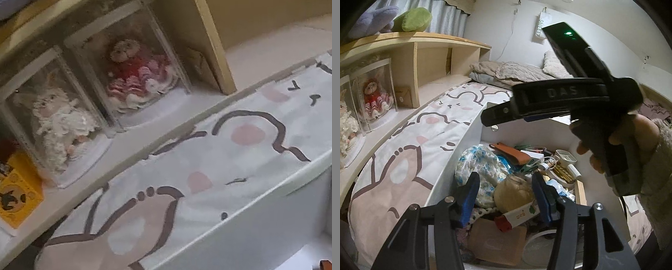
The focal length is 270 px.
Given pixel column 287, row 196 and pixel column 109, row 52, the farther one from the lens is pixel column 109, row 52.
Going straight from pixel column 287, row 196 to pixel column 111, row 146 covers 371 mm.
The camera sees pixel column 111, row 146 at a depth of 491 mm.
